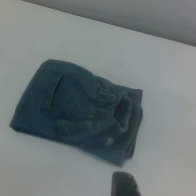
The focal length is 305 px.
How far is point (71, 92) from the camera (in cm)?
67.5
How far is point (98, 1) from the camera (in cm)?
86.7
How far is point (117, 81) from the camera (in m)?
0.742
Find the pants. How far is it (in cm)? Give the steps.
Position in the image: (68, 108)
Endpoints: (24, 90), (138, 129)
Size in pixels = sqrt((138 - 24)^2 + (129 - 90)^2) = 120 px
Physical size: about 26.8 cm
Distance = focal length * physical size / size in pixels = 305 * 26.8 / 120 = 68.1 cm
